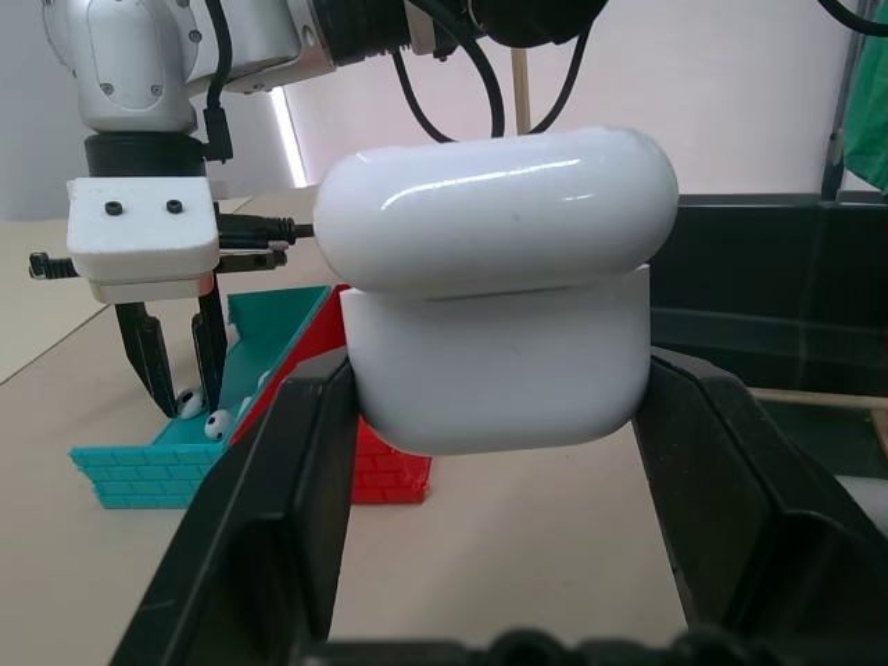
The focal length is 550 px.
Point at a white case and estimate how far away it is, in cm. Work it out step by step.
Pixel: (498, 290)
Edges: (489, 140), (520, 448)
Size in the image = √((520 - 489)² + (448 - 140)²) = 310 px
Real size ≈ 4.7 cm
Depth = focal length · real size / size in the image = 550 · 4.7 / 310 = 8.3 cm
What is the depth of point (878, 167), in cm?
67.8
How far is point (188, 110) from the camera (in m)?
0.240
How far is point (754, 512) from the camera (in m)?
0.061
